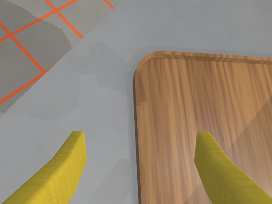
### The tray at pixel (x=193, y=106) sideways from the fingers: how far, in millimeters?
47 millimeters right.

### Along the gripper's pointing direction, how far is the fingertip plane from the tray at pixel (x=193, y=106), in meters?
0.077 meters.

